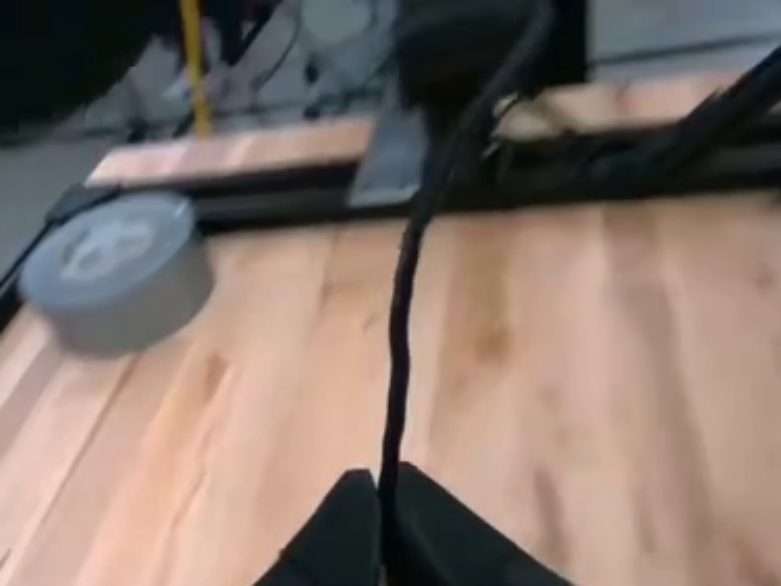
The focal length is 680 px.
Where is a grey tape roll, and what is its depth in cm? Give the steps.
Position in the image: (117, 271)
Edge pixels: (39, 312), (200, 243)
Size in pixels = sqrt((200 - 39)^2 + (312 - 243)^2) = 175 px
Real size ≈ 12.2 cm
Distance from the camera = focal length * real size / size in pixels = 680 * 12.2 / 175 = 47.4 cm
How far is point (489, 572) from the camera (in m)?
0.07
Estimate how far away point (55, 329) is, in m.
0.48
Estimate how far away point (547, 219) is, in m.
0.47
